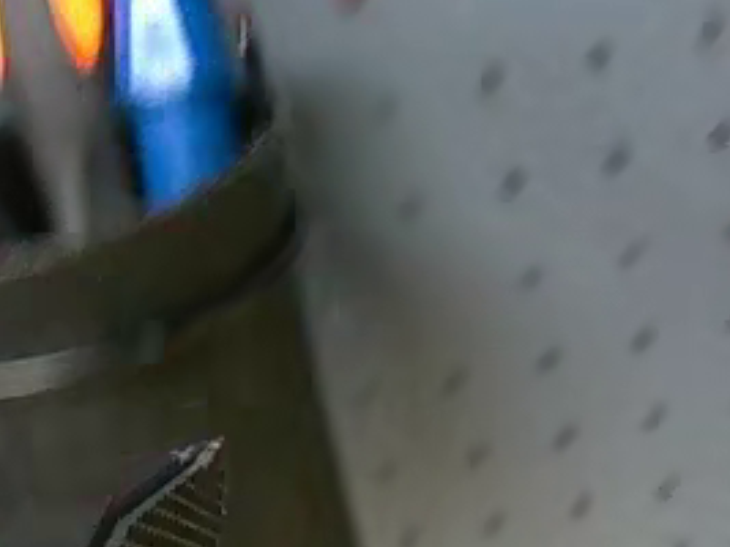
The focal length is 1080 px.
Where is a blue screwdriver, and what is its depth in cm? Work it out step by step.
Pixel: (176, 56)
Opposite edges: (116, 65), (228, 40)
Size in pixels = √((228 - 116)² + (65 - 40)²) = 115 px
Physical size ≈ 1.9 cm
Distance from the camera = focal length × physical size / size in pixels = 1080 × 1.9 / 115 = 17.8 cm
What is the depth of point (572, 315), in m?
0.259
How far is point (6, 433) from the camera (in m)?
0.167
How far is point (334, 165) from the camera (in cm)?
23.7
